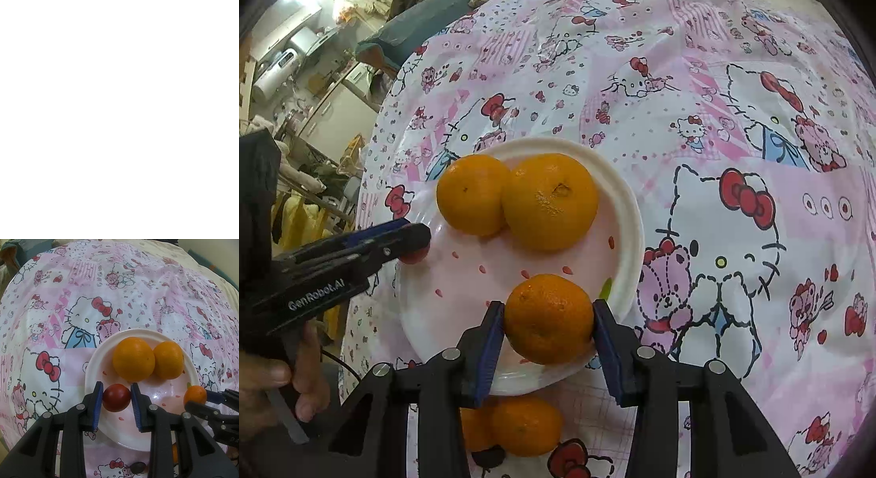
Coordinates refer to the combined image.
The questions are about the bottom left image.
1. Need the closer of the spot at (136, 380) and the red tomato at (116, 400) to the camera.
red tomato at (116, 400)
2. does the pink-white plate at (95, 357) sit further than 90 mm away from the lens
Yes.
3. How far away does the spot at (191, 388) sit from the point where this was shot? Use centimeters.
13.9
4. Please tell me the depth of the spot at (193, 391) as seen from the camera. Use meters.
0.133
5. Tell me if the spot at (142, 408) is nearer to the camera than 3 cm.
No.
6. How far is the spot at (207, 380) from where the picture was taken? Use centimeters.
19.1
